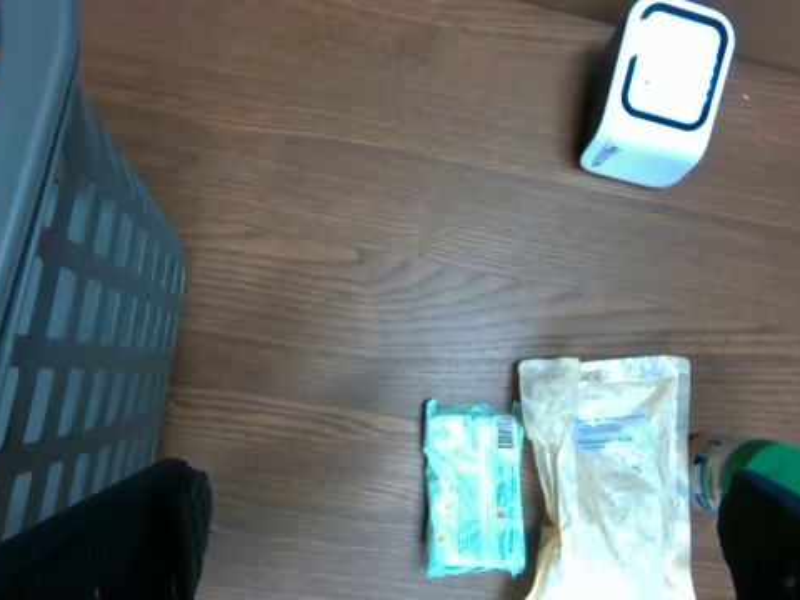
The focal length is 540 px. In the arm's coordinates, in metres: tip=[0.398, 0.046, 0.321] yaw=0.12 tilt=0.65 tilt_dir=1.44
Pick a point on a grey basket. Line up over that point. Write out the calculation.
Grey basket: at (55, 252)
Spot straight below the gripper: (378, 415)
Offset right in the picture ≈ -0.121 m
Offset up in the picture ≈ 0.064 m
Picture right, in the arm's axes = (cos(yaw), sin(yaw)) = (cos(0.12), sin(0.12)) = (0.993, 0.120)
Picture up, in the arm's axes = (-sin(yaw), cos(yaw)) = (-0.120, 0.993)
Move = offset right × picture right + offset up × picture up = -0.121 × (0.993, 0.120) + 0.064 × (-0.120, 0.993) = (-0.128, 0.049) m
New position = tip + move = (0.398, 0.046) + (-0.128, 0.049) = (0.270, 0.095) m
Distance to move = √((-0.128)² + 0.049²) = 0.137 m
Lined up before the move (within 0.02 m)? 0.137 ≥ 0.02, so no
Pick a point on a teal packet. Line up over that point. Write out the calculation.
Teal packet: at (475, 434)
Spot straight below the gripper: (378, 415)
Offset right in the picture ≈ 0.071 m
Offset up in the picture ≈ -0.013 m
Picture right, in the arm's axes = (cos(yaw), sin(yaw)) = (cos(0.12), sin(0.12)) = (0.993, 0.120)
Picture up, in the arm's axes = (-sin(yaw), cos(yaw)) = (-0.120, 0.993)
Move = offset right × picture right + offset up × picture up = 0.071 × (0.993, 0.120) + (-0.013) × (-0.120, 0.993) = (0.072, -0.004) m
New position = tip + move = (0.398, 0.046) + (0.072, -0.004) = (0.470, 0.042) m
Distance to move = √(0.072² + (-0.004)²) = 0.072 m
Lined up before the move (within 0.02 m)? 0.072 ≥ 0.02, so no
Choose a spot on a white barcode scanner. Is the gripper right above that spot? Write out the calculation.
White barcode scanner: at (667, 55)
Spot straight below the gripper: (378, 415)
Offset right in the picture ≈ 0.206 m
Offset up in the picture ≈ 0.274 m
Picture right, in the arm's axes = (cos(yaw), sin(yaw)) = (cos(0.12), sin(0.12)) = (0.993, 0.120)
Picture up, in the arm's axes = (-sin(yaw), cos(yaw)) = (-0.120, 0.993)
Move = offset right × picture right + offset up × picture up = 0.206 × (0.993, 0.120) + 0.274 × (-0.120, 0.993) = (0.172, 0.297) m
New position = tip + move = (0.398, 0.046) + (0.172, 0.297) = (0.570, 0.343) m
Distance to move = √(0.172² + 0.297²) = 0.343 m
Lined up (within 0.02 m)? 0.343 ≥ 0.02, so no
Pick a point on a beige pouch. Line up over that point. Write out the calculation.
Beige pouch: at (604, 407)
Spot straight below the gripper: (378, 415)
Offset right in the picture ≈ 0.173 m
Offset up in the picture ≈ 0.007 m
Picture right, in the arm's axes = (cos(yaw), sin(yaw)) = (cos(0.12), sin(0.12)) = (0.993, 0.120)
Picture up, in the arm's axes = (-sin(yaw), cos(yaw)) = (-0.120, 0.993)
Move = offset right × picture right + offset up × picture up = 0.173 × (0.993, 0.120) + 0.007 × (-0.120, 0.993) = (0.171, 0.028) m
New position = tip + move = (0.398, 0.046) + (0.171, 0.028) = (0.569, 0.074) m
Distance to move = √(0.171² + 0.028²) = 0.173 m
Lined up before the move (within 0.02 m)? 0.173 ≥ 0.02, so no
